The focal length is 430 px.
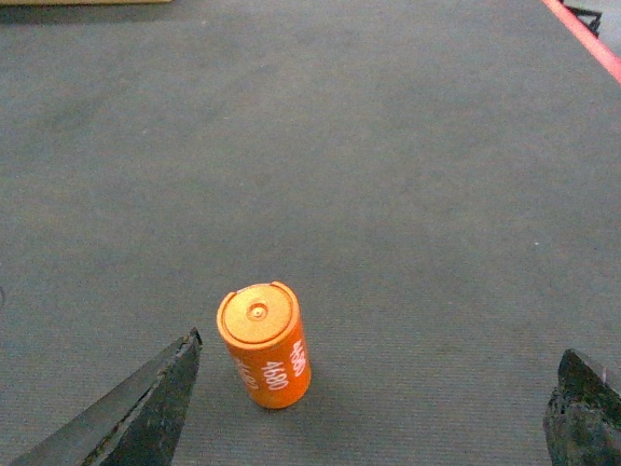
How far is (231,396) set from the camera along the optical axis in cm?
28.8

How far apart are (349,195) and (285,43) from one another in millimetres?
448

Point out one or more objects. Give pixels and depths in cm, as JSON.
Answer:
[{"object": "orange cap", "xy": [264, 344], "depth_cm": 22.5}]

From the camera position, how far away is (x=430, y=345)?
1.002ft

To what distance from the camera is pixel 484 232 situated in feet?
1.27

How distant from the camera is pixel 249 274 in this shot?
36.7 centimetres

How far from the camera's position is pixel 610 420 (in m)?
0.08

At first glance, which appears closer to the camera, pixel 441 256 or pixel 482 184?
pixel 441 256

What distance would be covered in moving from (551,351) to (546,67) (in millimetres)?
503

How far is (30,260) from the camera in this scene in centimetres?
40.0

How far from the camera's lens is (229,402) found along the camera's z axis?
0.28m

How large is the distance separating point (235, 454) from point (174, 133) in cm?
41.6

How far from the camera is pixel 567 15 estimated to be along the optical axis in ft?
2.56

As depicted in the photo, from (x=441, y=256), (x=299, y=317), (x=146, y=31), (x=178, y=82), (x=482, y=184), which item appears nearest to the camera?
(x=299, y=317)

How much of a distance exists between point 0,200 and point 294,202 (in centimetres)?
31.9

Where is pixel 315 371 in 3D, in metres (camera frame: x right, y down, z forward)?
(0.003, 0.096, 0.297)

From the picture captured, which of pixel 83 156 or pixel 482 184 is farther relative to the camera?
pixel 83 156

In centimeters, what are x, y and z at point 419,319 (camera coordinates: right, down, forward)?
(8.3, 6.6, 32.2)
